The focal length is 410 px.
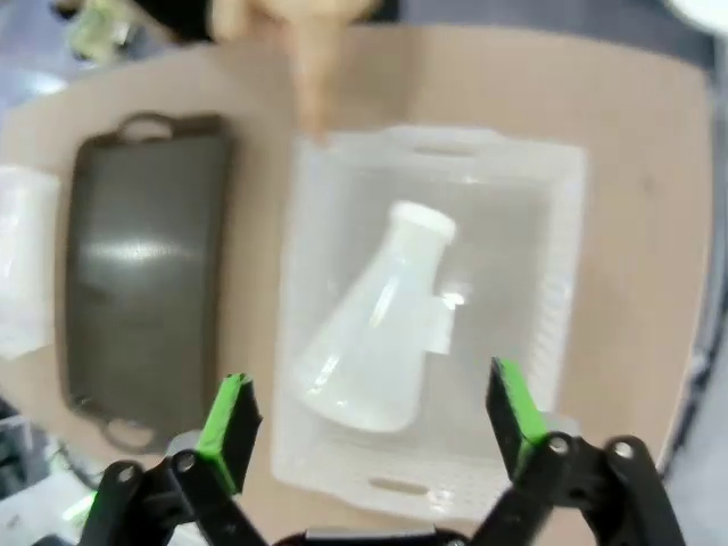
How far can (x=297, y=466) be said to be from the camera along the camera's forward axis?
0.336 m

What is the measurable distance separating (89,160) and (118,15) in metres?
1.580

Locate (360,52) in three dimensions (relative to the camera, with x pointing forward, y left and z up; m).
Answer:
(0.366, 0.005, 0.227)

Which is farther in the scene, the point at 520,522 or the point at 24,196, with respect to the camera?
the point at 24,196

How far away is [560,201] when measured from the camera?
29.7cm

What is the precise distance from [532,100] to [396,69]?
0.429 ft

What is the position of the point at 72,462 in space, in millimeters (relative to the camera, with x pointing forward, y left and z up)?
(692, 653, -401)

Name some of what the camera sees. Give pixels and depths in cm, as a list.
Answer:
- Erlenmeyer flask (375, 330): 31.1 cm

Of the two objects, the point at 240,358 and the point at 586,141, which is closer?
the point at 586,141

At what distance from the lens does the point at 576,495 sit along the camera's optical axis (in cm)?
8.7

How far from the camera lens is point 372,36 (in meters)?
0.362

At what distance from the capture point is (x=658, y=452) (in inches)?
11.86

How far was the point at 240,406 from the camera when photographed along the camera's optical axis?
125 millimetres

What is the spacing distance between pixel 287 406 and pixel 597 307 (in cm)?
27.6

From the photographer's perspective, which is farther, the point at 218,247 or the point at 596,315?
the point at 218,247

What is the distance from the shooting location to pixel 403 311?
0.318m

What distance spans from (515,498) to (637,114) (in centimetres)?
36.5

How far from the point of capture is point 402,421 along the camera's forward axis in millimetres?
295
